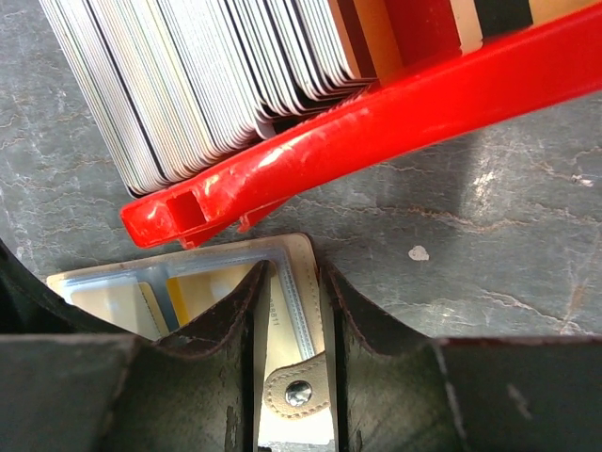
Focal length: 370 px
### Depth estimate for point (291, 134), please.
5.9 cm.

### How far would I have to move to get from point (411, 298) to point (267, 184) in a straight line?
10.2 cm.

### Distance of point (411, 298) from the lens?
14.5 cm.

### What depth would a depth sensor at the camera report for point (267, 184)?
6.3 cm.

### Distance from camera to point (524, 196): does it exceed 20 cm?
No.

### Depth of point (425, 429) from the viewer?
4.2 cm.

